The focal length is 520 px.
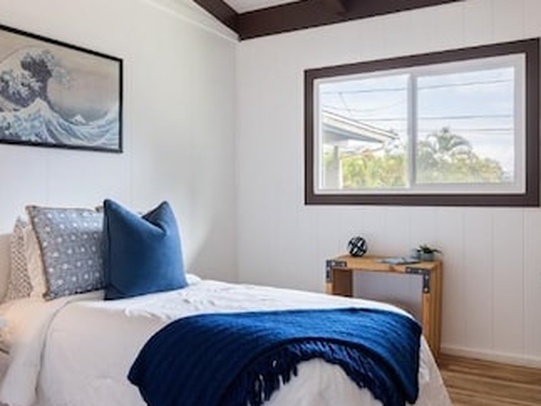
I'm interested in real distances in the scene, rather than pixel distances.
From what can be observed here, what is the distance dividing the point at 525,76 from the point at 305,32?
1758 millimetres

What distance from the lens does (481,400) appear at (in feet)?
9.66

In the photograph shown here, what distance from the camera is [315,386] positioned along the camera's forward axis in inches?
66.7

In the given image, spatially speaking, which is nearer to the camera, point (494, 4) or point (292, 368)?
point (292, 368)

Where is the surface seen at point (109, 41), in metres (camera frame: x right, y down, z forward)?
(-1.06, -1.07, 3.47)

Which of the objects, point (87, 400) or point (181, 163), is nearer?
point (87, 400)

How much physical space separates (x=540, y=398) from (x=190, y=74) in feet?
10.8

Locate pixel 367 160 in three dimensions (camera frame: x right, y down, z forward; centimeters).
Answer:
(79, -35, 420)

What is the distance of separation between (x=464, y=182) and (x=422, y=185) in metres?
0.30

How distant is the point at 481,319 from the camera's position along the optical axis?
3667 mm

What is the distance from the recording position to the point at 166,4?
3898 millimetres

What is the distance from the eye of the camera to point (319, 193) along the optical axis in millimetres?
4331

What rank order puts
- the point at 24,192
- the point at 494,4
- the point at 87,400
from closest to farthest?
1. the point at 87,400
2. the point at 24,192
3. the point at 494,4

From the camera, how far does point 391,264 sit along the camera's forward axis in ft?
11.9

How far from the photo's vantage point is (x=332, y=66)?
4.24 m

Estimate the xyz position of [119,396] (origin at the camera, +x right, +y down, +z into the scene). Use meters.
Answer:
(-0.60, 0.77, 2.12)

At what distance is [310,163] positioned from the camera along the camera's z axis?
4360mm

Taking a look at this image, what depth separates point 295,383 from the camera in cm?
173

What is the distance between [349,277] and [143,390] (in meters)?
2.34

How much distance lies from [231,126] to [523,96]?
2368 mm

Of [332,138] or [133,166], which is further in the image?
[332,138]

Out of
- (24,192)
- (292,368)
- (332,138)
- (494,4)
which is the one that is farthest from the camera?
(332,138)

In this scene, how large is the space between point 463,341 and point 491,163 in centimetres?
129
